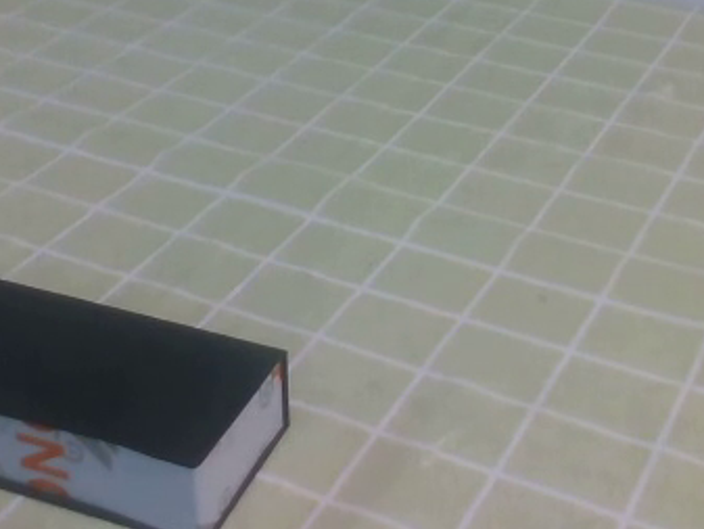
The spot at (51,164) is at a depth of 68.4 centimetres.
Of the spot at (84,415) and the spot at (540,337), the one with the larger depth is the spot at (540,337).
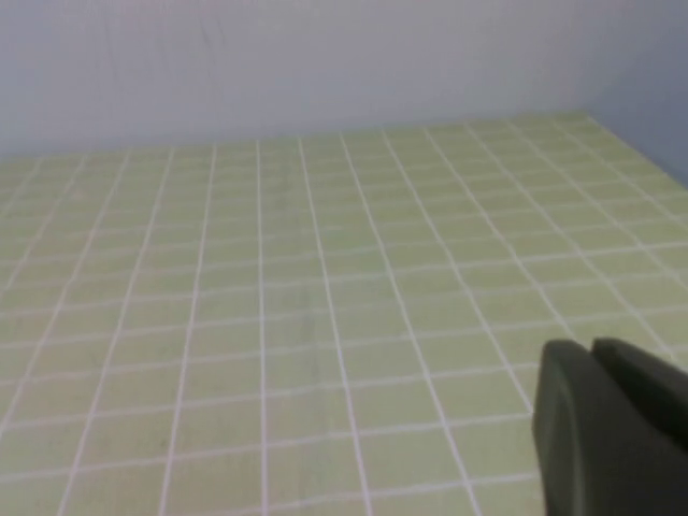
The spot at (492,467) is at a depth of 34.5 centimetres.
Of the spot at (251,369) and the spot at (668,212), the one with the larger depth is the spot at (668,212).
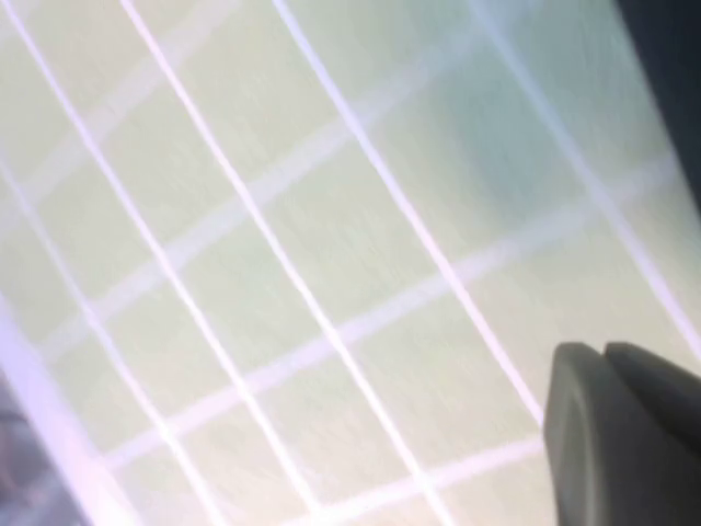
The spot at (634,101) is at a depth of 15.3 centimetres.
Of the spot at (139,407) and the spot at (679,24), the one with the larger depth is the spot at (139,407).
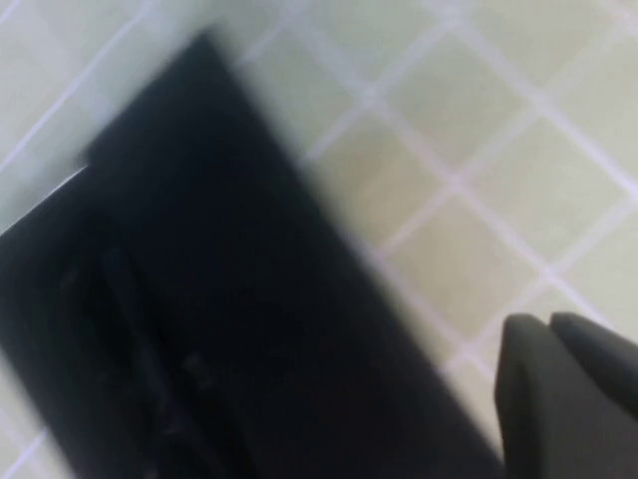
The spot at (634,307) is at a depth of 23.2 centimetres.
